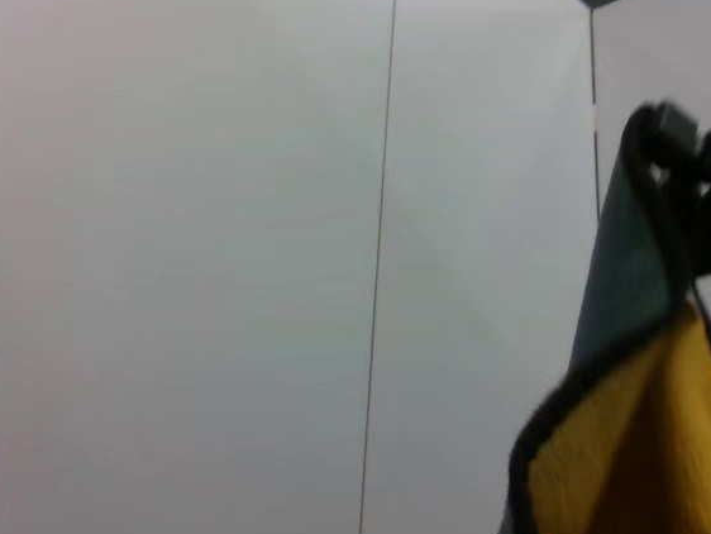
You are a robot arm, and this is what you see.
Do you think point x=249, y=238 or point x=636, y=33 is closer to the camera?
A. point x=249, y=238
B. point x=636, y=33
A

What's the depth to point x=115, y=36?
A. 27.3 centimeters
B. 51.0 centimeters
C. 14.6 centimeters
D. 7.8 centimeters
B

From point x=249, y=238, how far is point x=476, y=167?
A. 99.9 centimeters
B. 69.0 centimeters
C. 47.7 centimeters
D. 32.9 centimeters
D

